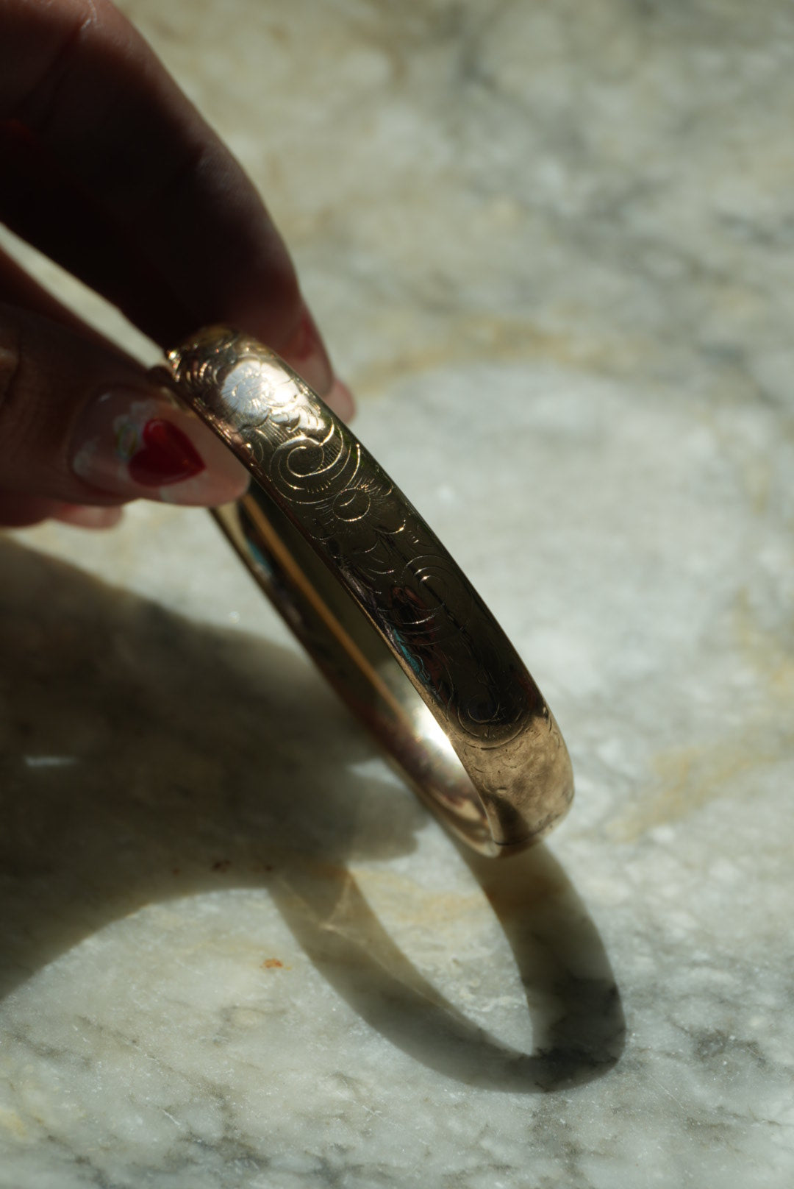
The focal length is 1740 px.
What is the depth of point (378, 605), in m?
0.173
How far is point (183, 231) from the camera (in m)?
0.219
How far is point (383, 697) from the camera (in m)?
0.222
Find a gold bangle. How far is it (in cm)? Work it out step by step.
Pixel: (378, 598)
Edges: (196, 334), (539, 837)
Size in the image = sqrt((539 - 196)**2 + (837 - 334)**2) = 609 px
Real size ~ 6.2 cm
Depth = focal length * real size / size in the image = 1740 * 6.2 / 609 = 17.7 cm
